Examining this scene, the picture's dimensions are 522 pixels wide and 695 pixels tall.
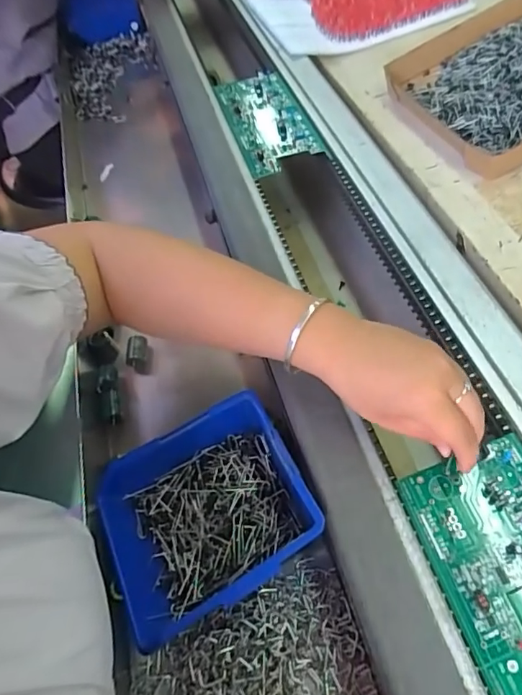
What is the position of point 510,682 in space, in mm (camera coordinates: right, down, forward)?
(137, 182, 261)

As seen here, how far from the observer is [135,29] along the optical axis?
2.986 feet

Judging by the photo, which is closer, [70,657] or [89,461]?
[70,657]

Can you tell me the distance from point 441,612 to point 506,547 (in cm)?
5.8

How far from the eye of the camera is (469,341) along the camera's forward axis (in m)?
0.369

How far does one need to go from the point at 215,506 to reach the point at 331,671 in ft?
0.420

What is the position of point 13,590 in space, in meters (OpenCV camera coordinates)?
(-0.111, 0.110, 0.252)

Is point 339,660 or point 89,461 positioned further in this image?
point 89,461

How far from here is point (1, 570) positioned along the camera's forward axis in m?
0.253

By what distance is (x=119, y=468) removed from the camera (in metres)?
0.373

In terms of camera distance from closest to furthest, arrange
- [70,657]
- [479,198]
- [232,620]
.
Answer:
[70,657] → [232,620] → [479,198]

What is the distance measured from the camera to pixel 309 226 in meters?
0.631

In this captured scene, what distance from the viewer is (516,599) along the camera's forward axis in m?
0.279

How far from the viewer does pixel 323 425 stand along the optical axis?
0.345m

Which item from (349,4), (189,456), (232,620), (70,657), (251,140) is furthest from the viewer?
(349,4)

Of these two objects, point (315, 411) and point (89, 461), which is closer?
point (315, 411)

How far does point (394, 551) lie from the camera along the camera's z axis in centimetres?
29.1

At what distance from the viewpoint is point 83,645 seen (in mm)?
266

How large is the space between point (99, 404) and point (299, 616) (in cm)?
24.2

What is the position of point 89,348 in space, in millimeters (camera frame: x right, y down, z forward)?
(-156, -3, 477)

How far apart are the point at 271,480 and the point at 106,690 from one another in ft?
0.491

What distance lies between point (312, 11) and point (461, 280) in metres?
0.613

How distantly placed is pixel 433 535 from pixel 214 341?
7.94 inches
